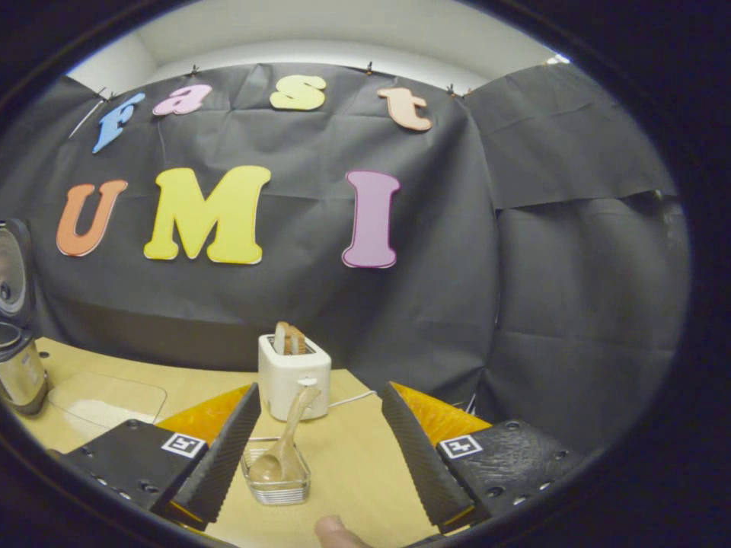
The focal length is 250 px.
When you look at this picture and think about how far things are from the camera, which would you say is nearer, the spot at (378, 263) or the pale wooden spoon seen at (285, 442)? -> pale wooden spoon seen at (285, 442)
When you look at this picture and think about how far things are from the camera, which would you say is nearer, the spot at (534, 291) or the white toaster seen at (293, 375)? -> white toaster seen at (293, 375)
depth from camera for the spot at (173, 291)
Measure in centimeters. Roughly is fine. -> 51
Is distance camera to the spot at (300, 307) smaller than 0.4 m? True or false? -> false
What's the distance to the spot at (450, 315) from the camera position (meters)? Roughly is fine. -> 0.73
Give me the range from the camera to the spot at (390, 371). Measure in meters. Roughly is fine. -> 0.70
